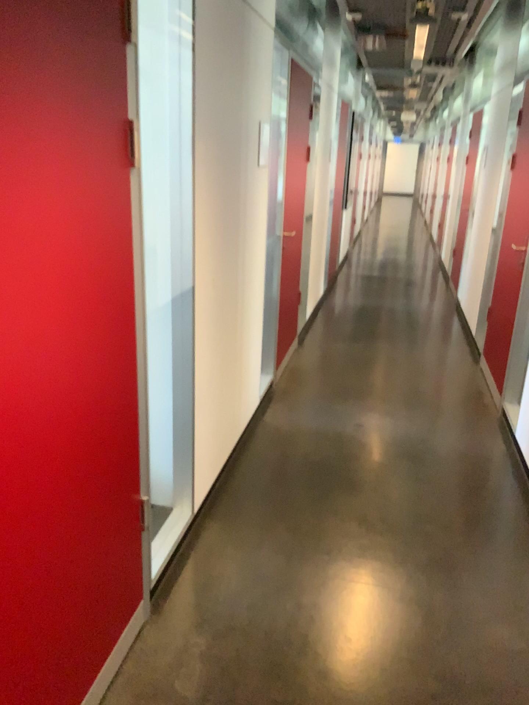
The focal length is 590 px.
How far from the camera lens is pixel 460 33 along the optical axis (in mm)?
3332

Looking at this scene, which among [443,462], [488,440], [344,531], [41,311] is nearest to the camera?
[41,311]

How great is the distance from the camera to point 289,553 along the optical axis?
2.42 m

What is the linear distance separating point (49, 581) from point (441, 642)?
1355 millimetres

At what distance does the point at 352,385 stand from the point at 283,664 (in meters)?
2.55

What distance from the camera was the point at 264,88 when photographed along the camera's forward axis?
2705 mm

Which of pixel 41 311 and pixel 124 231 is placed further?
pixel 124 231

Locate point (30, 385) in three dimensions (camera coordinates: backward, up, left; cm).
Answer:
(-122, -8, 48)

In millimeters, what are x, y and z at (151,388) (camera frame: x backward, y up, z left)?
(-1840, -136, 349)

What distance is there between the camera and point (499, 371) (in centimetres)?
422

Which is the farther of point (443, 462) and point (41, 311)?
point (443, 462)

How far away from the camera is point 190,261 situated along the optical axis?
2.02 meters

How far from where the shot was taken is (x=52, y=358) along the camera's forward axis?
1284 mm

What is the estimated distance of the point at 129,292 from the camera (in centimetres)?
166

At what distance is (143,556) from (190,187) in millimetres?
1239

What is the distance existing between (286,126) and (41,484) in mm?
2981

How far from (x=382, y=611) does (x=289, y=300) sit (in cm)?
252

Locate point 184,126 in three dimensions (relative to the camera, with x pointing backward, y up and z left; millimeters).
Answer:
(-1943, 718, 259)

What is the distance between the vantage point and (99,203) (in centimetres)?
142

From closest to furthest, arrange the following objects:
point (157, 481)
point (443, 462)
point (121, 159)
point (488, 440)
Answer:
1. point (121, 159)
2. point (157, 481)
3. point (443, 462)
4. point (488, 440)

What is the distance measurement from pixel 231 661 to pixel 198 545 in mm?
623

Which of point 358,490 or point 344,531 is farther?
point 358,490

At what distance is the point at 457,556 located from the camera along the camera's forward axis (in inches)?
97.4
